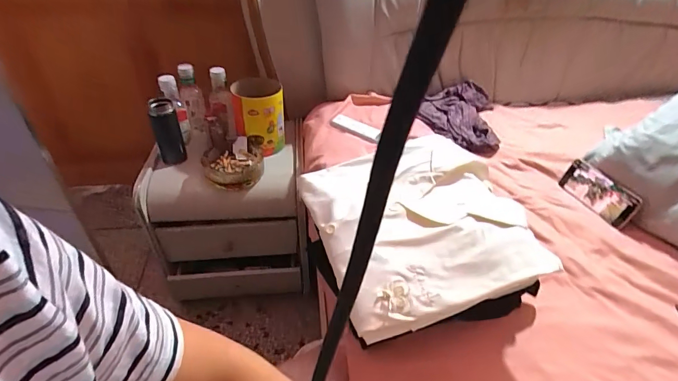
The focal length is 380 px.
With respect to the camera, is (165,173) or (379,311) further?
(165,173)

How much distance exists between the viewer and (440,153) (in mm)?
695

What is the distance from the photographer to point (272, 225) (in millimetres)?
1069

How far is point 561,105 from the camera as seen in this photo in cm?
135.7

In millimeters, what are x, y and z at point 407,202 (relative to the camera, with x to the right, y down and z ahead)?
(111, 19, 619)

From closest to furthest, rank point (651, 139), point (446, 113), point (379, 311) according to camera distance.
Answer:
point (379, 311), point (651, 139), point (446, 113)

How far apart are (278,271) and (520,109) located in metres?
0.98

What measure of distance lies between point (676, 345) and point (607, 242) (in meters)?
0.22

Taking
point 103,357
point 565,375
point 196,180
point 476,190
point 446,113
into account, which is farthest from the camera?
point 446,113

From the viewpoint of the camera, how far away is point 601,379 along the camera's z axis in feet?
1.78

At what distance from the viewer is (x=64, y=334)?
0.21m

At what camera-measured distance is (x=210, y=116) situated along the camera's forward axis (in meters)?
1.16

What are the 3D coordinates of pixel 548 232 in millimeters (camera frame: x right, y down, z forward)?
(421, 85, 773)

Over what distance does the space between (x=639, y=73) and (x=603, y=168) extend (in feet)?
2.17

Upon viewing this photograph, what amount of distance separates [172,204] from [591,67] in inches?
51.79

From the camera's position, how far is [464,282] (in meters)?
0.51

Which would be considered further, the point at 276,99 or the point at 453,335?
the point at 276,99

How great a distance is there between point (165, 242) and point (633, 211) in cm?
112.6

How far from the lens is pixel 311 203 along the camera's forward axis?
2.051 feet

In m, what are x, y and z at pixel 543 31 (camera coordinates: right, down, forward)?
(0.640, -0.498, 1.205)

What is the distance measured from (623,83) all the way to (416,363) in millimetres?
1287

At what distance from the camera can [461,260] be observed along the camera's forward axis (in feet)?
1.75

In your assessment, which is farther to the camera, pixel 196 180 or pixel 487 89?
pixel 487 89
